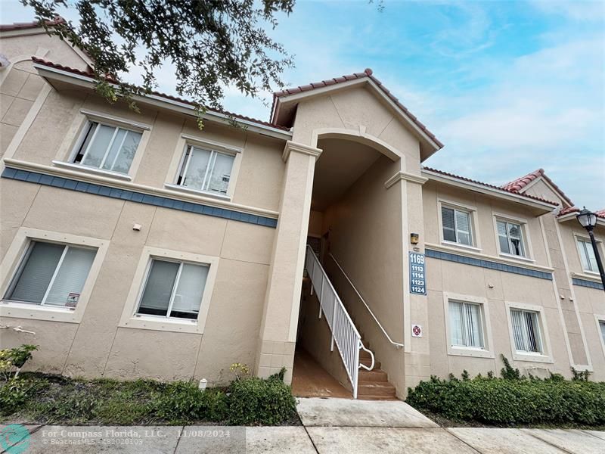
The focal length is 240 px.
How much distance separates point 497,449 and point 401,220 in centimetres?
477

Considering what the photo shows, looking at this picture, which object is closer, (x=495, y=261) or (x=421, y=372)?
(x=421, y=372)

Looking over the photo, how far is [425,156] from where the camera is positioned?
823 centimetres

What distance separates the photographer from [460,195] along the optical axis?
8477 millimetres

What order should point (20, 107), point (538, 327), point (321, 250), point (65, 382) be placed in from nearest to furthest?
point (65, 382) → point (20, 107) → point (538, 327) → point (321, 250)

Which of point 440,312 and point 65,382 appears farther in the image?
point 440,312

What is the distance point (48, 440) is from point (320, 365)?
5.84 metres

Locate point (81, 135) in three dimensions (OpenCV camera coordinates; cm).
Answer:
(-537, -223, 592)

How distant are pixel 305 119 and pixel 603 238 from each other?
13405mm

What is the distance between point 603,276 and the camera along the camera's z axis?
6.30 m

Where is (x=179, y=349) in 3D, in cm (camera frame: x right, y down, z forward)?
(-261, 260, 519)

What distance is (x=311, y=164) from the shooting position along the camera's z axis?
21.3 ft

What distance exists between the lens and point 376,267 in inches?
299

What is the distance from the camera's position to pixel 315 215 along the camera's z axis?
1324 cm

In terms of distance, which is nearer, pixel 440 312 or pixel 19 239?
pixel 19 239

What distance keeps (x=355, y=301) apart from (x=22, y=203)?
352 inches

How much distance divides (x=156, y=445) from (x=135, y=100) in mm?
7084

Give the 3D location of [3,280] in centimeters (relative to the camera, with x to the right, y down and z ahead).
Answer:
(-581, 104, 474)

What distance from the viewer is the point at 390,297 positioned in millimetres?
6621

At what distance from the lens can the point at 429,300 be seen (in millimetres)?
7043

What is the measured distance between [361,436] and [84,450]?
3657mm

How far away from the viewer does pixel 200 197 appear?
6.05 meters

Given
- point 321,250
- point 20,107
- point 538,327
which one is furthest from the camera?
point 321,250
